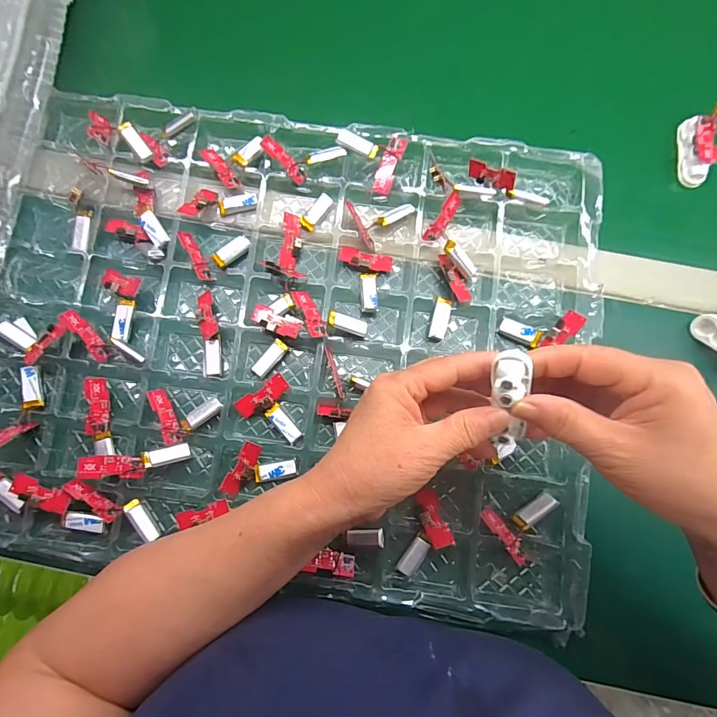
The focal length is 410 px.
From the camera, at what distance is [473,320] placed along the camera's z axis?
354mm

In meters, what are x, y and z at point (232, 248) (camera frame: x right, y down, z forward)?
(-0.107, -0.090, 0.349)

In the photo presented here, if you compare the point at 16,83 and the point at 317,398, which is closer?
the point at 317,398

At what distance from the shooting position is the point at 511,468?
328mm

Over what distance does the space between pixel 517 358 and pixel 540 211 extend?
0.194 m

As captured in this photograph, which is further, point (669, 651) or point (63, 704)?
point (669, 651)

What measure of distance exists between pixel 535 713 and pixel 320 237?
13.76 inches

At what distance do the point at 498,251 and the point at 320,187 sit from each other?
15.5 cm

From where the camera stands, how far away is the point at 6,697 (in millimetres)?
195

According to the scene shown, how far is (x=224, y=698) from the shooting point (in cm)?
18.8

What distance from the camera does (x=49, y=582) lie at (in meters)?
0.319

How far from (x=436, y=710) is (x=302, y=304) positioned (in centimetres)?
27.0

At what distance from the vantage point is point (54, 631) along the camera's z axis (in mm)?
222

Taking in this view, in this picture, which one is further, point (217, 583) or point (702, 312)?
point (702, 312)

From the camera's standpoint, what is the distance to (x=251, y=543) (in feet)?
0.738

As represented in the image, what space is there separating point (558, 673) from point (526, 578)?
6.5 cm

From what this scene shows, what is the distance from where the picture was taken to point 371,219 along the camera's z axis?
14.58 inches

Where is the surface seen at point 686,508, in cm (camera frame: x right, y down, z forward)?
(15.7, 7.3, 20.5)

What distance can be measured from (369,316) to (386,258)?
0.164 feet

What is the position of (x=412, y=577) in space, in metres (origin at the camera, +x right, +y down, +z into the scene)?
(0.040, 0.166, 0.300)

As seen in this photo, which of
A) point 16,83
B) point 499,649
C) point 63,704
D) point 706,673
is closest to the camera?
point 63,704

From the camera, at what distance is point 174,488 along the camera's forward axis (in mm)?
298

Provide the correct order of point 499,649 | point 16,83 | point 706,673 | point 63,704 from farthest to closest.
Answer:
1. point 16,83
2. point 706,673
3. point 499,649
4. point 63,704
